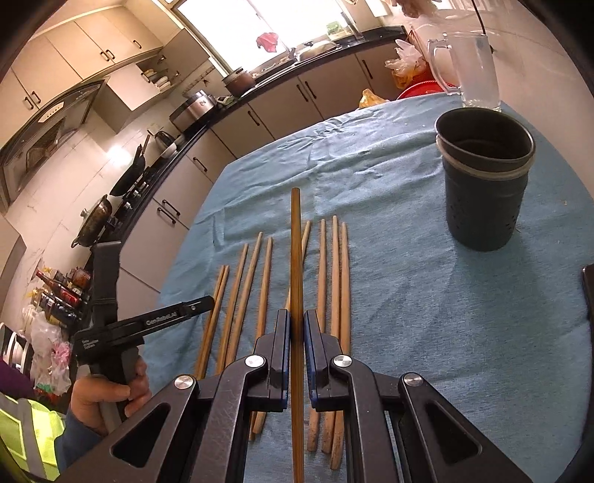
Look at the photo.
What's the camera depth reading for the point at x=359, y=78? In centimeters, please. Answer in JSON. -> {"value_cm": 95.1}
More than 10 cm between the camera and the blue-clothed worktop at pixel x=427, y=316? Answer in JSON. -> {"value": true}
which is deeper the point at x=198, y=183 or the point at x=457, y=247
Answer in JSON. -> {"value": "point at x=198, y=183"}
How much farther from the camera is the point at x=348, y=164 than the point at x=333, y=275? In centimeters, please. Answer in JSON. -> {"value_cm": 9.3}
What distance is the point at x=166, y=80 from the camera at? In centimeters, please. Answer in JSON. -> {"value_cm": 131.9}
how far away is the point at x=130, y=159 from the camera in this shot
In centimeters, please. Answer in JSON. -> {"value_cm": 129.7}
How far off is the point at x=333, y=275 from the blue-clothed worktop at pixel x=427, y=316? In centimeters, please. Answer in JSON. -> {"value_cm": 9.6}
